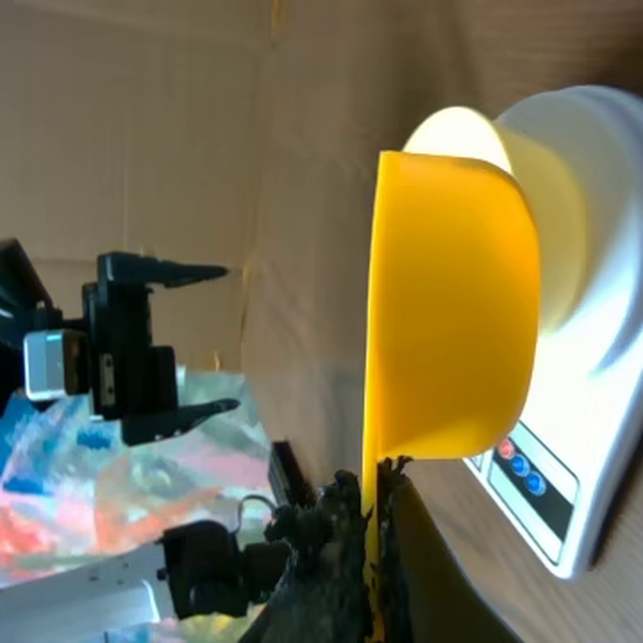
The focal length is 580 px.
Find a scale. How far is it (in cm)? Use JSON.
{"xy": [549, 474], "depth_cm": 28.2}
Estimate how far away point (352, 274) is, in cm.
58.5
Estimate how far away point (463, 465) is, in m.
0.391
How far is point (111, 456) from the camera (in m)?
1.155
